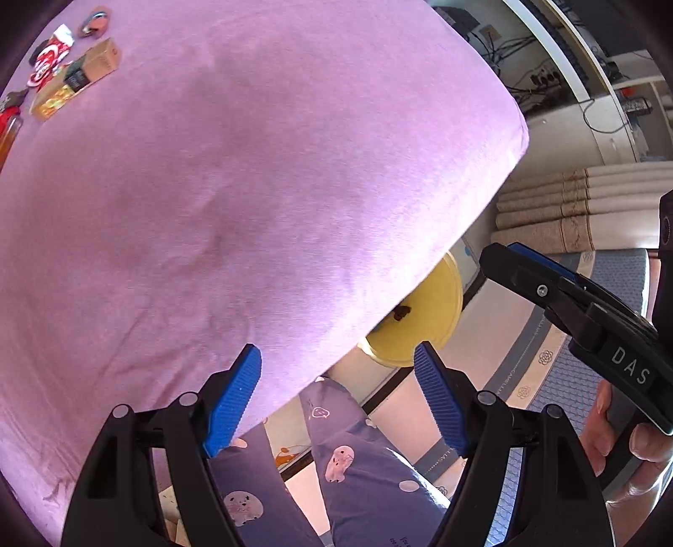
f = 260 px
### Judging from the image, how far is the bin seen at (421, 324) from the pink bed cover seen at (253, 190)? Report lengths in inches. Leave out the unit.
23.4

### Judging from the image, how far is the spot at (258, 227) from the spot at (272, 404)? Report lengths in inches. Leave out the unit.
6.1

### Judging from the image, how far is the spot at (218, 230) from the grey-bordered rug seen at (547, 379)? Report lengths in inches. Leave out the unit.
25.5

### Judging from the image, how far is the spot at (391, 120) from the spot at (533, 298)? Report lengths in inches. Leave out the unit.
8.1

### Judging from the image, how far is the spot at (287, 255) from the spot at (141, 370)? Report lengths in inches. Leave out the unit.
6.6

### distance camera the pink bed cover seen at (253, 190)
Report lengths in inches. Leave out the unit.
7.4

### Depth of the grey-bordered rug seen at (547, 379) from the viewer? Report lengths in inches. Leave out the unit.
15.7

